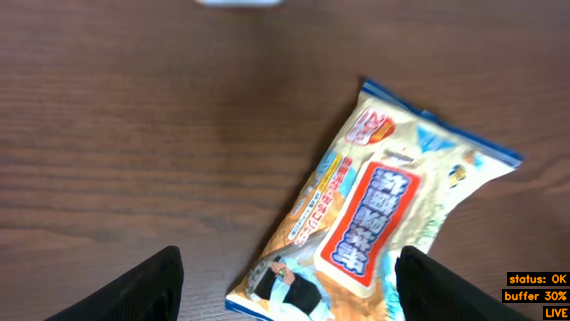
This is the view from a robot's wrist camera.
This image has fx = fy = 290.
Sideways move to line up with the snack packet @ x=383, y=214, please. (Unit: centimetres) 6.7 right
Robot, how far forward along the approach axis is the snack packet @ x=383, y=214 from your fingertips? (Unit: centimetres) 9.2
